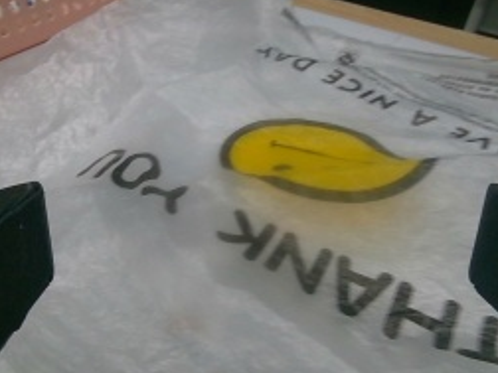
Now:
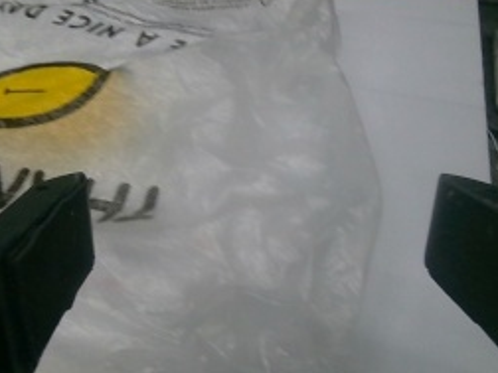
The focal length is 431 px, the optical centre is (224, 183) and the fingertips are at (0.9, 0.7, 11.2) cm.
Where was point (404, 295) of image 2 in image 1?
out of view
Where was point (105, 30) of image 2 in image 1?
[377, 99]
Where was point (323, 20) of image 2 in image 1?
out of view
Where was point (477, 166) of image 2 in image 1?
out of view
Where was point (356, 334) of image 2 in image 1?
out of view
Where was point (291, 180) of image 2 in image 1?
out of view
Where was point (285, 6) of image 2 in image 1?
out of view
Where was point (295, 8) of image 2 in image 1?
out of view
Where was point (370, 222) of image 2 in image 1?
out of view
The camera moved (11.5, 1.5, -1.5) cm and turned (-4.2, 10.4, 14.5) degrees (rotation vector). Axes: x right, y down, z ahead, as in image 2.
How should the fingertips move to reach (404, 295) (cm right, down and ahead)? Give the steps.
In image 1: out of view, so can't triangulate
Depth ≈ 17.1 cm
Right of the camera = (x - centre x) × depth / focal length = (404 - 224) × 17.1 / 431 = 7.1 cm
Down from the camera = (y - centre y) × depth / focal length = (295 - 183) × 17.1 / 431 = 4.4 cm
From the fingertips = (right, down, depth) - fingertips = (7.1, 4.4, 17.1) - (0.9, 0.7, 11.2) = (6.2, 3.7, 5.9) cm
Between the fingers? no
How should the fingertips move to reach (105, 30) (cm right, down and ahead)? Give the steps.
In image 1: (377, 99)
Lens distortion: small
Without the rotation = (377, 99) rotated by (4.2, -10.4, -14.5) degrees = (267, 45)
Disparity in x = 267 - 105 = 162 px
Pixels from centre = 267 - 224 = 43 px
Depth = (focal length × move right - pixels from centre × move ahead) / disparity = (431 × 11.5 - 43 × (-1.5)) / 162 = (4956.5 - (-64.5)) / 162 = 5021 / 162 = 31.0 cm
Right of the camera = (x - centre x) × depth / focal length = (105 - 224) × 31.0 / 431 = -8.6 cm
Down from the camera = (y - centre y) × depth / focal length = (30 - 183) × 31.0 / 431 = -11.0 cm
From the fingertips = (right, down, depth) - fingertips = (-8.6, -11.0, 31.0) - (0.9, 0.7, 11.2) = (-9.5, -11.7, 19.8) cm
Between the fingers? no
